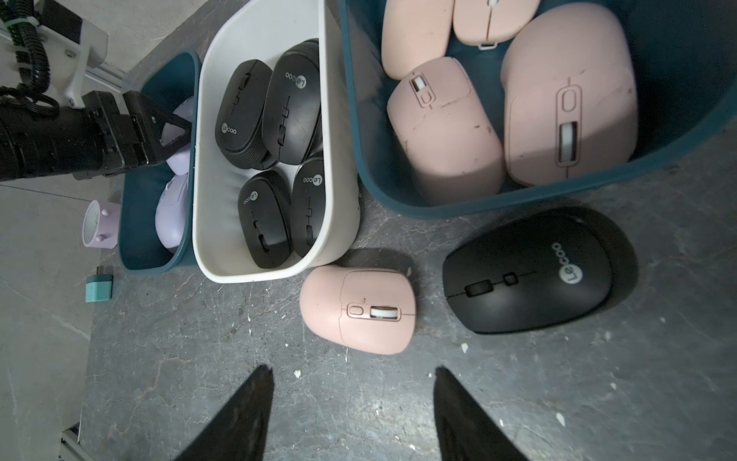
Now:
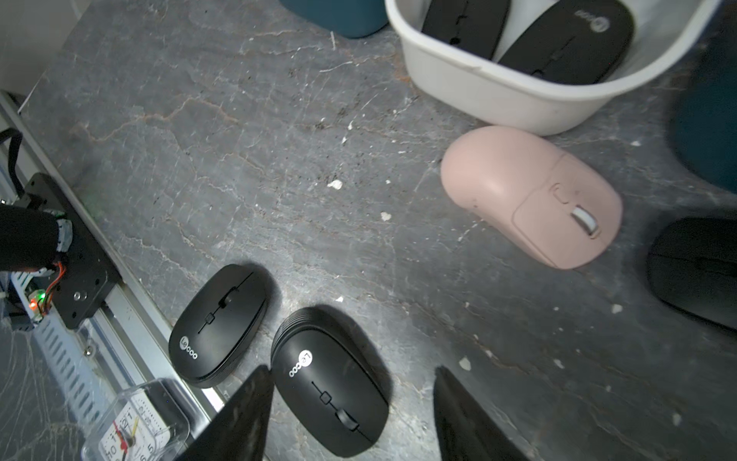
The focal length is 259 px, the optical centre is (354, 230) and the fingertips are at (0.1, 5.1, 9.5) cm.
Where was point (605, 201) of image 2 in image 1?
[390, 287]
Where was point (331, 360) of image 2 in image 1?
out of view
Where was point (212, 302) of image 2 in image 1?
out of view
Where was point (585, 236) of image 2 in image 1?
[393, 323]
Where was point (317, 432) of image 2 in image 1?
out of view
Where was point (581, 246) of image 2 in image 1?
[397, 330]
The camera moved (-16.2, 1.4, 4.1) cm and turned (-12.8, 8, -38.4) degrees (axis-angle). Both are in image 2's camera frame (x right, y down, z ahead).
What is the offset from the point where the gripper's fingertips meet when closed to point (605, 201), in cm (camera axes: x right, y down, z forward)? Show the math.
Match in image 1: (390, 287)
Lens distortion: small
Corrected for the turn = (390, 287) rotated by (12.8, -8, 38.4) degrees = (332, 230)
Disparity in x = 332 - 605 = -273 px
Pixels from centre = 332 - 354 = -22 px
Depth = (focal length * move right - pixels from centre * move ahead) / disparity = (259 * (-16.2) - (-22) * 4.1) / (-273) = (-4195.8 - (-90.2)) / (-273) = -4105.6 / (-273) = 15.0 cm
Right of the camera = (x - centre x) * depth / focal length = (605 - 354) * 15.0 / 259 = 14.5 cm
Down from the camera = (y - centre y) * depth / focal length = (201 - 230) * 15.0 / 259 = -1.7 cm
Offset = (right, down, depth) - fingertips = (14.5, -1.7, 15.0) - (0.1, 5.1, 9.5) = (14.4, -6.8, 5.5) cm
Between the fingers? no
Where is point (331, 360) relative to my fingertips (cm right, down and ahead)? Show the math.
Match in image 1: out of view, so can't triangulate
Depth by eye ≈ 17.4 cm
Right of the camera ≈ -1.5 cm
Down from the camera ≈ 8.1 cm
Offset = (right, down, depth) - fingertips = (-1.5, 8.1, 17.4) - (0.1, 5.1, 9.5) = (-1.6, 3.0, 7.9) cm
Between the fingers? no
